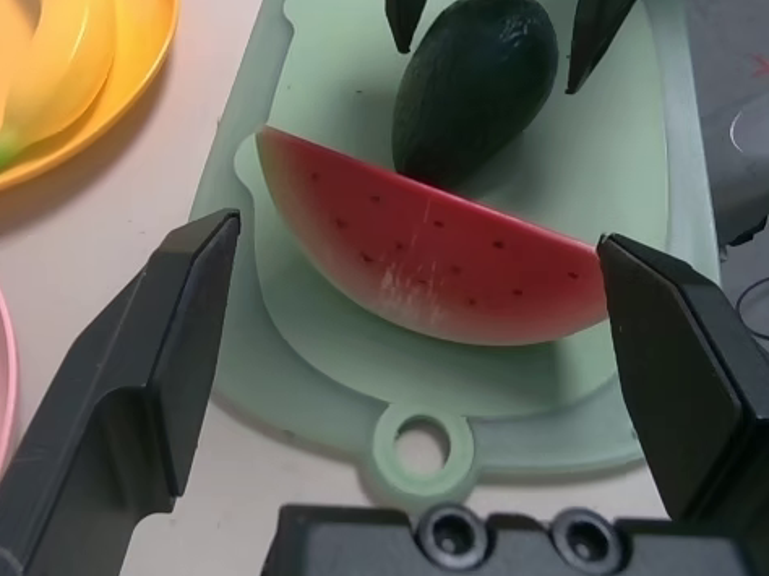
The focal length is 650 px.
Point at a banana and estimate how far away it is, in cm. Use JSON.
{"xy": [59, 81], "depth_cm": 28.5}
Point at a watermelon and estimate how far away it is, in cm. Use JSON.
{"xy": [458, 271], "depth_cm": 20.5}
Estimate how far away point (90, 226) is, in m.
0.27
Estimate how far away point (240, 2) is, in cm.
34.2
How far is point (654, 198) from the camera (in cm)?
26.8
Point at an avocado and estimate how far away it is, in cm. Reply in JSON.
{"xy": [481, 73], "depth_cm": 24.0}
